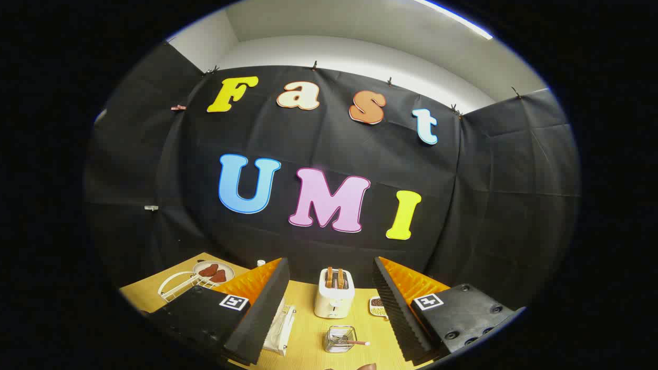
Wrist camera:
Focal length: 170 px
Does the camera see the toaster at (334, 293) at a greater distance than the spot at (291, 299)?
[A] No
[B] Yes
A
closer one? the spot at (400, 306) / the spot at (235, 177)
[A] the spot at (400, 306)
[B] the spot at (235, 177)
A
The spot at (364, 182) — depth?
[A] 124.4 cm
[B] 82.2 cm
B
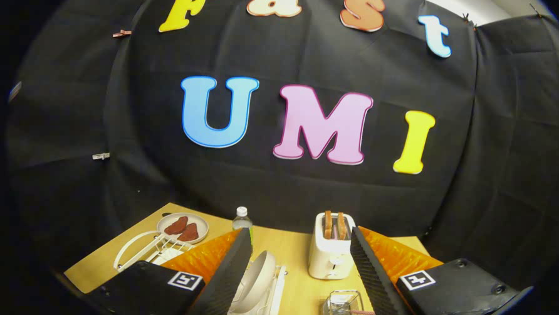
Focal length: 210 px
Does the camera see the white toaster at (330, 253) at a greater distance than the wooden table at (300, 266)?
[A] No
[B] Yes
A
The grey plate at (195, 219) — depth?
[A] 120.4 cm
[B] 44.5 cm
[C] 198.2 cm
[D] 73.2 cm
D
